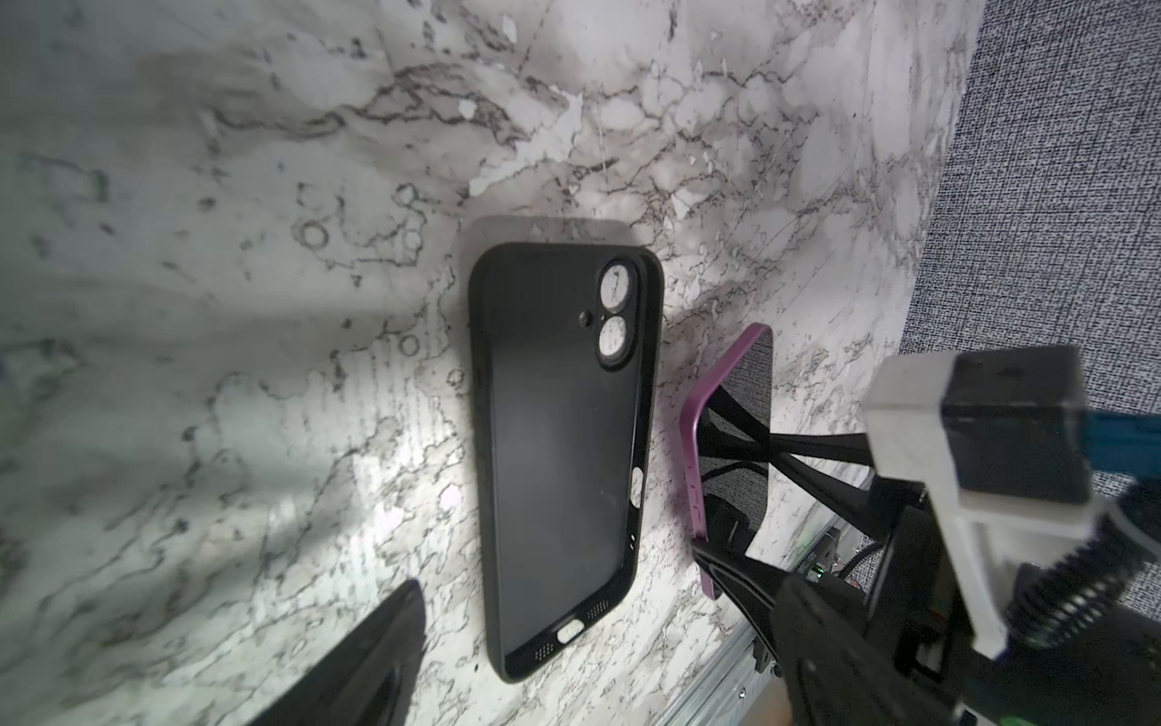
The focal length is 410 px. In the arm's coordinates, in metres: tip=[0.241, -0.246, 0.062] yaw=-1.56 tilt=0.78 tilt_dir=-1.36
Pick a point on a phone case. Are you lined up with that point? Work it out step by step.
Phone case: pixel (560, 439)
Where the gripper would land if lowered vertically: (475, 500)
Gap right in the image ≈ 0.036 m
Gap up in the image ≈ 0.008 m
Image right, in the arm's axes = (cos(yaw), sin(yaw)) = (cos(-1.56), sin(-1.56)) = (0.011, -1.000)
Image up, in the arm's axes = (-sin(yaw), cos(yaw)) = (1.000, 0.011)
Move = gap right × image right + gap up × image up = 0.036 × (0.011, -1.000) + 0.008 × (1.000, 0.011) = (0.008, -0.036) m
New position = tip + move = (0.241, -0.246) + (0.008, -0.036) = (0.249, -0.282) m
Length of the move = √(0.008² + (-0.036)²) = 0.037 m
Lined up (within 0.02 m)? 0.037 ≥ 0.02, so no
